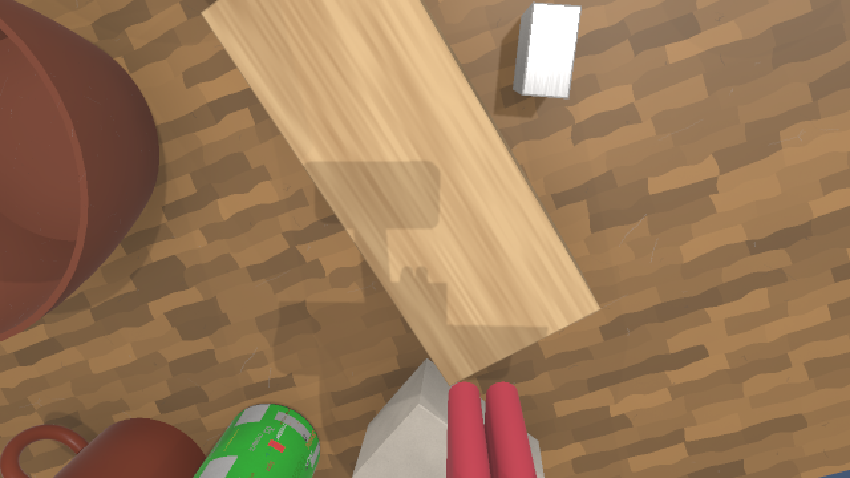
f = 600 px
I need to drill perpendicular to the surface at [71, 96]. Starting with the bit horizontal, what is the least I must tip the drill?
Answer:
5 degrees
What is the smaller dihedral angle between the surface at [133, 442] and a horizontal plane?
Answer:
89 degrees
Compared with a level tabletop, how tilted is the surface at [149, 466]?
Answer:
89 degrees
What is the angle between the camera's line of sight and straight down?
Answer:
17 degrees
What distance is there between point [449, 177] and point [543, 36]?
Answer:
75 mm
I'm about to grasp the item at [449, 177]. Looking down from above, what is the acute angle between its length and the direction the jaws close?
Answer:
58 degrees
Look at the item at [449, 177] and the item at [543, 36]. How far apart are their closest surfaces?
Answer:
18 mm
